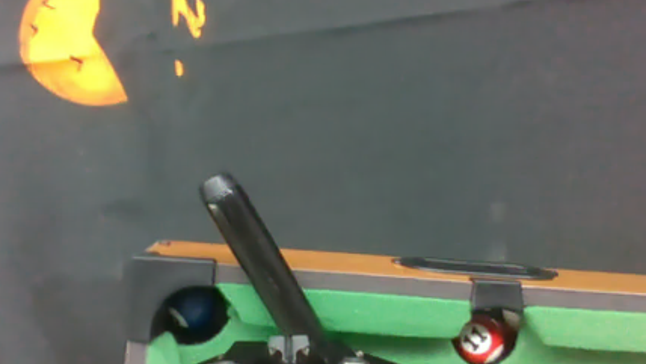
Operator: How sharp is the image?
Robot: Somewhat blurry and low resolution
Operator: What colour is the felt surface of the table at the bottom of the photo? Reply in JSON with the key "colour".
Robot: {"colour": "green"}
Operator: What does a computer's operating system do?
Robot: It manages the computer's hardware and lets other programs run on it.
Operator: The darker red ball seen at [480, 339] — depth, in inches?
Robot: About 13.7 inches.
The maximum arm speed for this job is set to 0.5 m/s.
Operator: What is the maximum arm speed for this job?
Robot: The maximum arm speed is 0.5 m/s.
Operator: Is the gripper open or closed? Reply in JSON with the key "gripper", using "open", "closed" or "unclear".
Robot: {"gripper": "unclear"}
